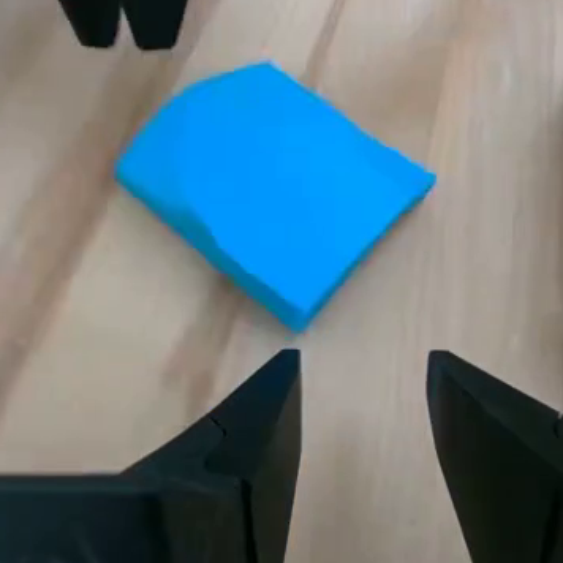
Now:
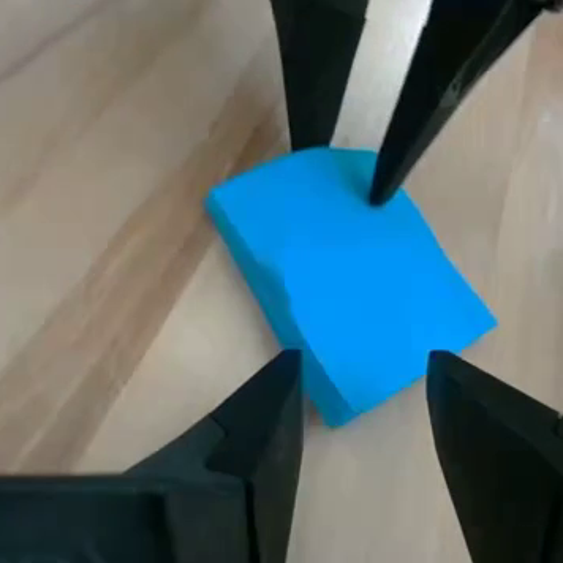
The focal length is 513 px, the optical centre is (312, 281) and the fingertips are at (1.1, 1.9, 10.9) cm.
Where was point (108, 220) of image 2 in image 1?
[8, 210]
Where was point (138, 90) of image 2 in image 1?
[18, 92]
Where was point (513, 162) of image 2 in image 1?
[452, 46]
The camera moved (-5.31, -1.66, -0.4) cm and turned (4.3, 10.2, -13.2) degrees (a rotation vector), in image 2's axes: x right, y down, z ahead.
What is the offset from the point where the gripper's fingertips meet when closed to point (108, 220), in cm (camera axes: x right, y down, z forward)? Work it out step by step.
Match in image 1: (8, 210)
Lens distortion: small
With the camera's turn undone = (8, 210) rotated by (-4.3, -10.2, 13.2) degrees = (-101, 155)
Parallax in x = -101 - 108 = -209 px
Pixels from centre = -101 - 312 = -413 px
Depth = (focal length × move right - pixels from centre × move ahead) / parallax = (513 × (-5.31) - (-413) × (-0.4)) / (-209) = (-2724.03 - 165.2) / (-209) = -2889.23 / (-209) = 13.8 cm
Right of the camera = (x - centre x) × depth / focal length = (108 - 312) × 13.8 / 513 = -5.5 cm
Down from the camera = (y - centre y) × depth / focal length = (220 - 281) × 13.8 / 513 = -1.6 cm
From the fingertips = (right, down, depth) - fingertips = (-5.5, -1.6, 13.8) - (1.1, 1.9, 10.9) = (-6.6, -3.5, 2.9) cm
Would the fingertips close on that exact spot? no
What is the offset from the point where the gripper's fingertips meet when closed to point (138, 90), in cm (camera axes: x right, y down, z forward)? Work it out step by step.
Match in image 1: (18, 92)
Lens distortion: small
With the camera's turn undone = (18, 92) rotated by (-4.3, -10.2, 13.2) degrees = (-51, 37)
Parallax in x = -51 - 138 = -189 px
Pixels from centre = -51 - 312 = -363 px
Depth = (focal length × move right - pixels from centre × move ahead) / parallax = (513 × (-5.31) - (-363) × (-0.4)) / (-189) = (-2724.03 - 145.2) / (-189) = -2869.23 / (-189) = 15.2 cm
Right of the camera = (x - centre x) × depth / focal length = (138 - 312) × 15.2 / 513 = -5.2 cm
Down from the camera = (y - centre y) × depth / focal length = (90 - 281) × 15.2 / 513 = -5.7 cm
From the fingertips = (right, down, depth) - fingertips = (-5.2, -5.7, 15.2) - (1.1, 1.9, 10.9) = (-6.3, -7.6, 4.3) cm
Would the fingertips close on that exact spot? no
